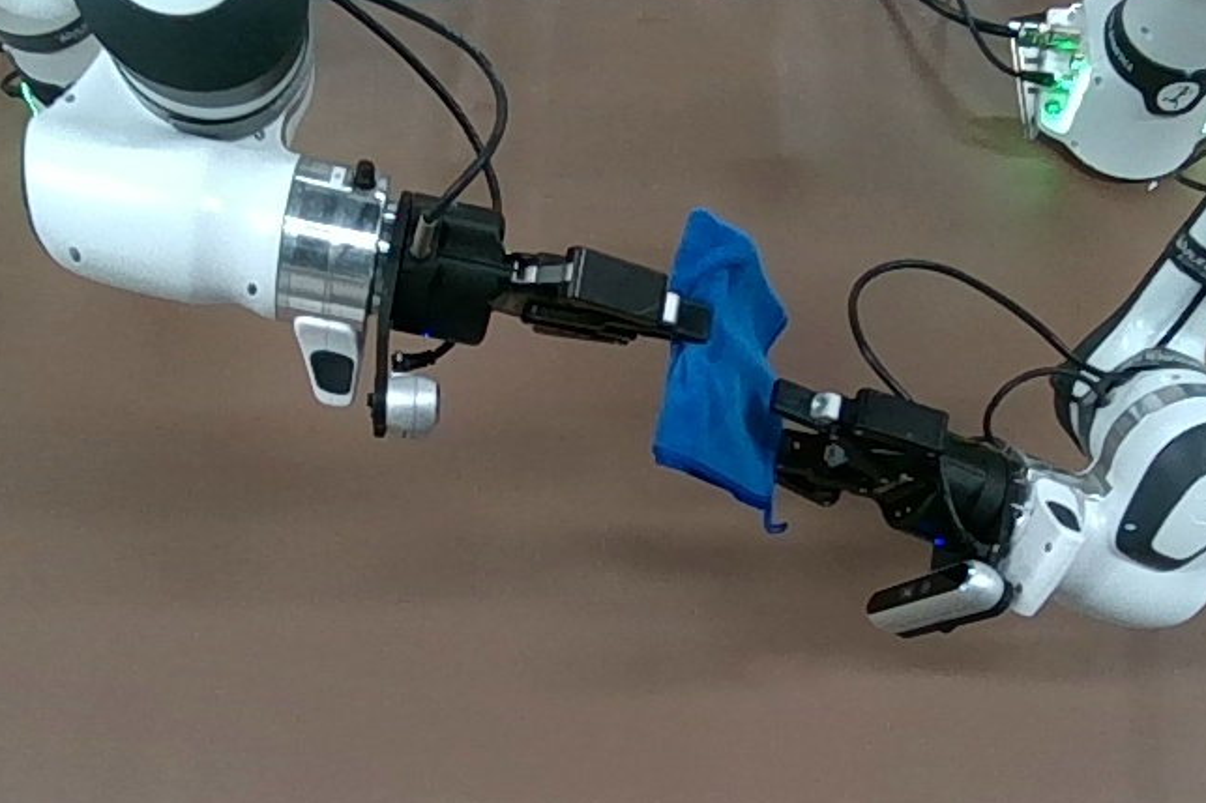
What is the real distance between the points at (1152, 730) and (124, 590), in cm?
94.8
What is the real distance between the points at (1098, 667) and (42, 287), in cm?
110.4
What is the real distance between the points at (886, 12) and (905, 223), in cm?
28.3
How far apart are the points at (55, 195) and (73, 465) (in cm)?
66.2
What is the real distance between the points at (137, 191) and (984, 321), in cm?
87.4
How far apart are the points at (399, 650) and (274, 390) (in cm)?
30.4
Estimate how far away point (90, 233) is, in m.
0.60
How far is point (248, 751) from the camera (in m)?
1.09
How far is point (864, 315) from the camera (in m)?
1.23
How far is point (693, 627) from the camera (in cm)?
112.0
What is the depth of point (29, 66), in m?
1.15
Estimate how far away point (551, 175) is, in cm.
128.8
